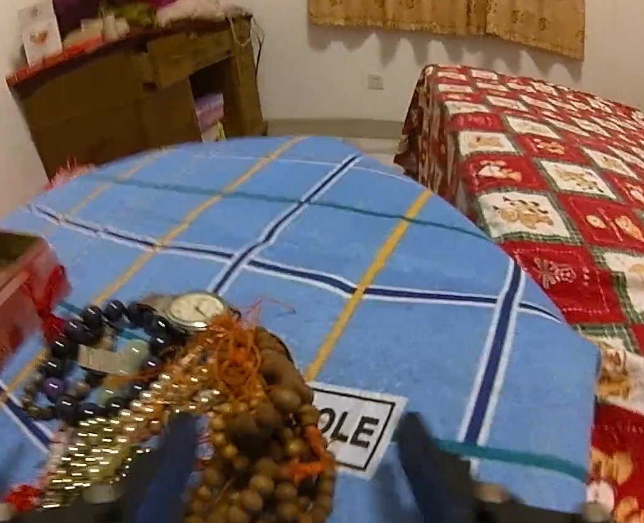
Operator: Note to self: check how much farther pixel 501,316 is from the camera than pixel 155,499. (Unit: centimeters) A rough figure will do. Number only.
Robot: 9
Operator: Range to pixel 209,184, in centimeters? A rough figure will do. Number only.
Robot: 34
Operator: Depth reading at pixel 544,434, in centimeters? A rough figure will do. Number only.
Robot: 11
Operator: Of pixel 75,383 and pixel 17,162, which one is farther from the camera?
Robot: pixel 17,162
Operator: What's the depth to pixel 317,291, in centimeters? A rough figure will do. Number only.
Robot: 21
